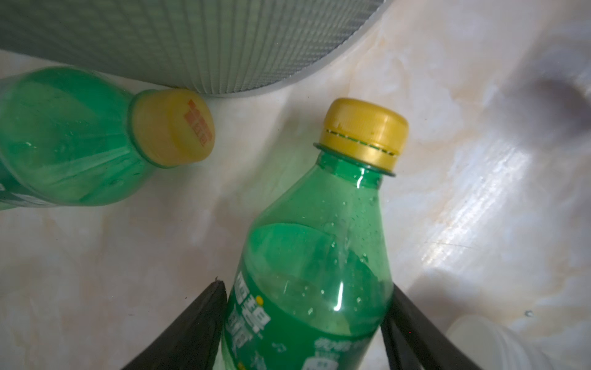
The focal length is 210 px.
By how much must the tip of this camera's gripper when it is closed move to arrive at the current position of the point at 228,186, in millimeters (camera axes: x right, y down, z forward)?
(-43, -45, 34)

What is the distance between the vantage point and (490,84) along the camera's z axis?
9.5 cm

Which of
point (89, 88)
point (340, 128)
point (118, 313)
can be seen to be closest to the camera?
point (340, 128)

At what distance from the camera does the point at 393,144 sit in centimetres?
6.7

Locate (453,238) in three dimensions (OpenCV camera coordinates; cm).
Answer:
(8.0, 3.1, 10.7)

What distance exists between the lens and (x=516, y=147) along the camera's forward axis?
9.6 centimetres

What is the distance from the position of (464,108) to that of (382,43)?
1.92 inches

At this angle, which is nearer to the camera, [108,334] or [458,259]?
[458,259]

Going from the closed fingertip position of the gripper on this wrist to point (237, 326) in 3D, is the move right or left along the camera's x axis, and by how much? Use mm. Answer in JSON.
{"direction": "left", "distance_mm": 21}

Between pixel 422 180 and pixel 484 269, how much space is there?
0.054m

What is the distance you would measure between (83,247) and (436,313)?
248 mm

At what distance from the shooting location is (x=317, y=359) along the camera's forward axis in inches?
2.48

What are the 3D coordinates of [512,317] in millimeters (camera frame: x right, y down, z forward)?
(110, 69, 107)

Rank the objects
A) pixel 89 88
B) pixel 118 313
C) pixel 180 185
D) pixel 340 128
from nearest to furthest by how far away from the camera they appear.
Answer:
pixel 340 128
pixel 89 88
pixel 180 185
pixel 118 313

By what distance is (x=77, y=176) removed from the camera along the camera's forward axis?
85 mm

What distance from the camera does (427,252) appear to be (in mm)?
111

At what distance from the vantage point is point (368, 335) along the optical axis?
0.224 ft

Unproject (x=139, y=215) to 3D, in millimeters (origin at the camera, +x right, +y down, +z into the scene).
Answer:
(-112, 26, 145)

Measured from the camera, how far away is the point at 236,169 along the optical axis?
0.412 ft

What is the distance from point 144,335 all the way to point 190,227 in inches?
3.88

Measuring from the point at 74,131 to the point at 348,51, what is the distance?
0.406 ft

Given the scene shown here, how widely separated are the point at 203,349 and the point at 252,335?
2.6 cm

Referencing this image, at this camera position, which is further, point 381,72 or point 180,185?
point 180,185

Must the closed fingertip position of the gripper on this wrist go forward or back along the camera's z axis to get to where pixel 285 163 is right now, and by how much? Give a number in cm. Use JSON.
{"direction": "forward", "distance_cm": 2.5}

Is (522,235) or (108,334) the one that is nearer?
(522,235)

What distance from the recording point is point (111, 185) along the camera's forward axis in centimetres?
9.3

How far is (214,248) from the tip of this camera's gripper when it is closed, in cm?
7.0
